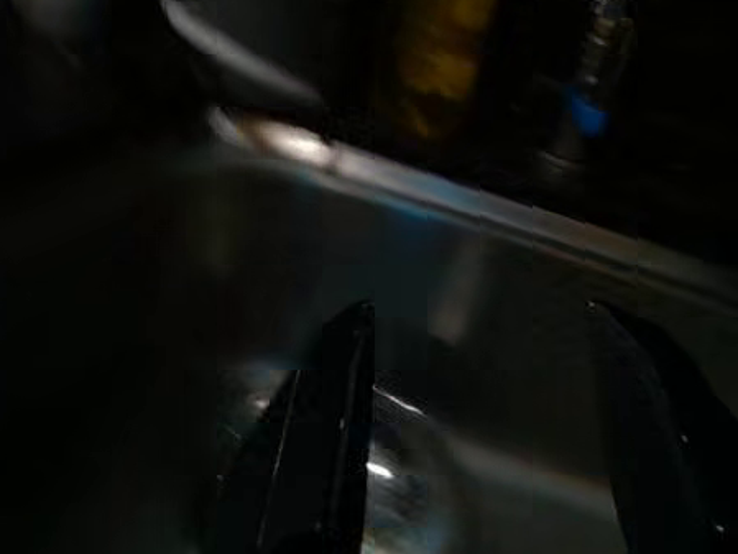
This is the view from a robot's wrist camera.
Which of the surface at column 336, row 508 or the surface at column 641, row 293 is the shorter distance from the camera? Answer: the surface at column 336, row 508
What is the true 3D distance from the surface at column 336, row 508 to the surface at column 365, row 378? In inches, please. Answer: 1.0 in
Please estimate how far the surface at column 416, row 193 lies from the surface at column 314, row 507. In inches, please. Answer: 12.7 in
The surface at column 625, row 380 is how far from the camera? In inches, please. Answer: 3.6 in
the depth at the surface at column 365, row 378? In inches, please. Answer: 3.7 in
